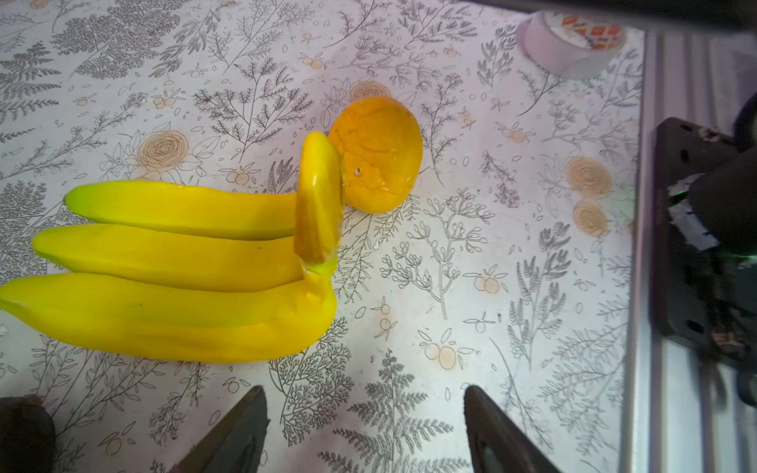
Forward distance along the gripper's pointing direction, fingertips to the orange at [374, 135]? A rough figure will do. Answer: 10 centimeters
For the fingers to point straight at the orange at [374, 135], how much horizontal and vertical travel is needed? A rough figure will do. Answer: right 1 centimeter; up 7 centimeters
